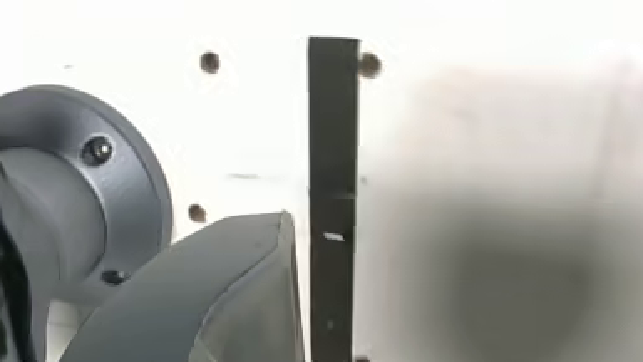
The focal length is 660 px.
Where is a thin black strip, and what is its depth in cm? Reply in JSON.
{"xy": [334, 54], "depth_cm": 24.7}
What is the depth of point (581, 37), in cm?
22.2
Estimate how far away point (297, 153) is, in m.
0.269
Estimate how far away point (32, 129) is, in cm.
27.4
